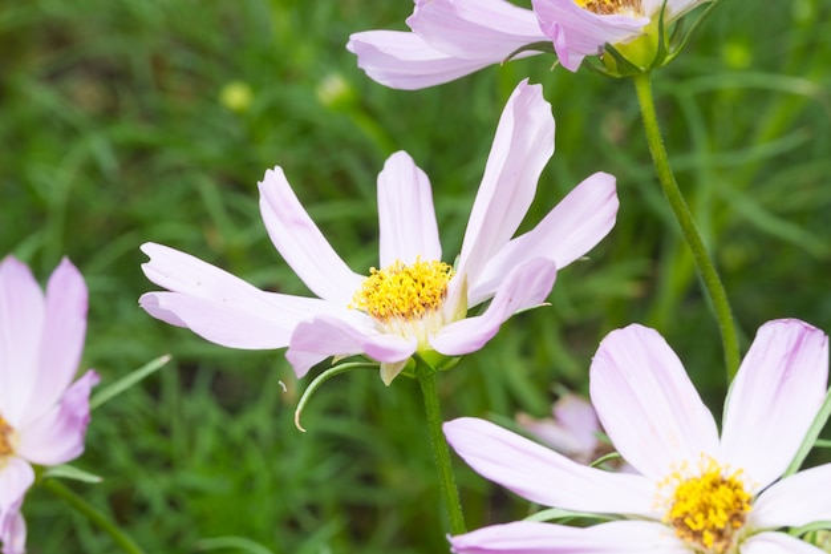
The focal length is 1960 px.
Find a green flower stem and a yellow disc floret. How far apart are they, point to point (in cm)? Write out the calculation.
Green flower stem: at (689, 225), depth ≈ 29.8 cm
Yellow disc floret: at (404, 291), depth ≈ 30.6 cm
Difference in the image plane ≈ 4.5 cm
Depth difference = 30.6 - 29.8 = 0.8 cm
Distance = √(difference in the image plane² + depth difference²) = √(4.5² + 0.8²) = 4.6 cm
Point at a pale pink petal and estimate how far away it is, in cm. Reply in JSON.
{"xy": [547, 473], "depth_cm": 27.2}
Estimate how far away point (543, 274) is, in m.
0.27
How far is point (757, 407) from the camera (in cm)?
27.7
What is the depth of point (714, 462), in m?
0.28
